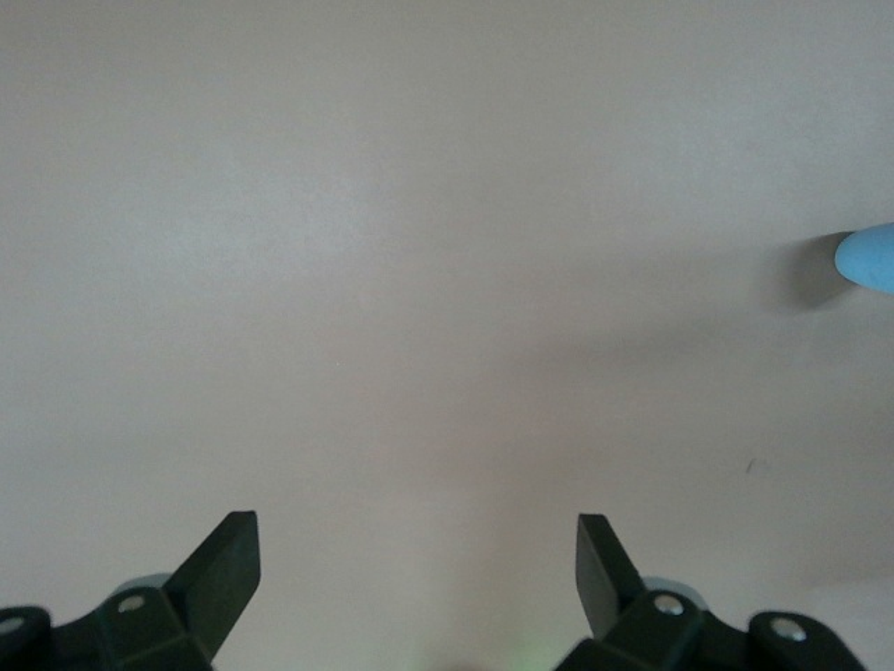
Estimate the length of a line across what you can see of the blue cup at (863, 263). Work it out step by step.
True size ≈ 5.9 cm
Edge pixels: (863, 229), (863, 287)
Size in pixels = 287 - 229 = 58 px
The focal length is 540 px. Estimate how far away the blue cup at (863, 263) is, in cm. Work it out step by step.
Depth = focal length · true size / size in pixels = 540 · 5.9 / 58 = 54.9 cm
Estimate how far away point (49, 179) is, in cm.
57.8
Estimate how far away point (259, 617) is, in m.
0.674
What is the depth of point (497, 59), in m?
0.554
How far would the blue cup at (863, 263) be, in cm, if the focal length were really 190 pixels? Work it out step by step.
Depth = focal length · true size / size in pixels = 190 · 5.9 / 58 = 19.3 cm
